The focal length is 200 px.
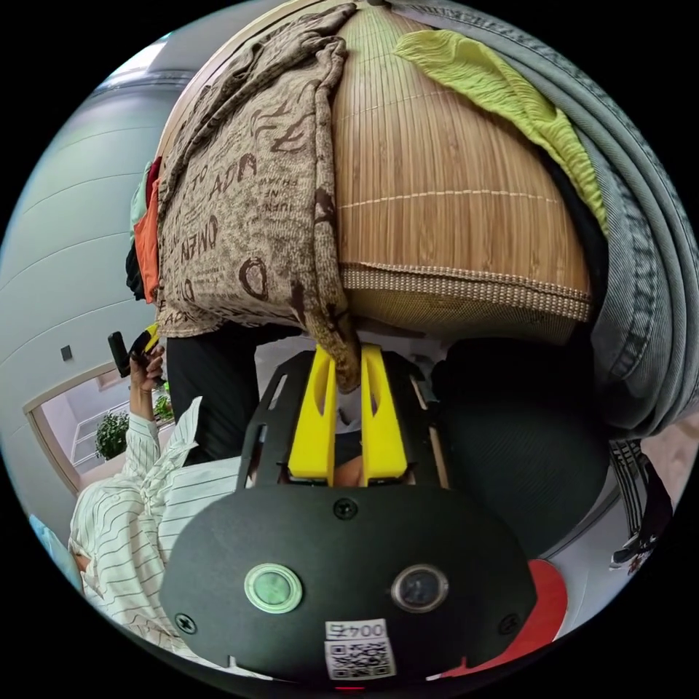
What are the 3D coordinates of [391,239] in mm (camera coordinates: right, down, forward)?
(17, -51, 80)

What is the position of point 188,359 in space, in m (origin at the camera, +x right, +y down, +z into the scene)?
(-0.309, 0.007, 0.313)

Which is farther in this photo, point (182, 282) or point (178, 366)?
point (178, 366)

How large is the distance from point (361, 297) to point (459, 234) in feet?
0.178

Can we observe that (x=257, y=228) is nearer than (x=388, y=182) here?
No

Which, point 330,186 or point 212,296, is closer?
point 330,186

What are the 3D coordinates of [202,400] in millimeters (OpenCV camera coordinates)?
(-277, 83, 313)

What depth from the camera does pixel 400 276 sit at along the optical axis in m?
0.083

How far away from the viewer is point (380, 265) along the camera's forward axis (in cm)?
8.6

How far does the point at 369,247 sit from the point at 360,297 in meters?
0.025

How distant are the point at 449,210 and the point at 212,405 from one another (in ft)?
1.382

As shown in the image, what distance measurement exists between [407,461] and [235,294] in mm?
174

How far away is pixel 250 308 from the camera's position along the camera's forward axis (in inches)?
6.42

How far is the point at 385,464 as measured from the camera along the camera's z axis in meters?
0.061

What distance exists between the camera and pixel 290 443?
0.066 m

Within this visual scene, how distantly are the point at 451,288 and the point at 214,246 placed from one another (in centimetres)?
20.5

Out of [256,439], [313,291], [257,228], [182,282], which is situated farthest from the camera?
[182,282]

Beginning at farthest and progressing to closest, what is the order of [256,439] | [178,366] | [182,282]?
[178,366]
[182,282]
[256,439]

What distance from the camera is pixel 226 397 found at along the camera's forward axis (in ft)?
1.120

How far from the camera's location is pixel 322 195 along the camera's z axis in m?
0.081

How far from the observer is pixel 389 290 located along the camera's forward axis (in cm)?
8.8

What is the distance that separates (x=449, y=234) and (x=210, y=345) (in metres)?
0.407

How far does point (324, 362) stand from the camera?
0.331ft
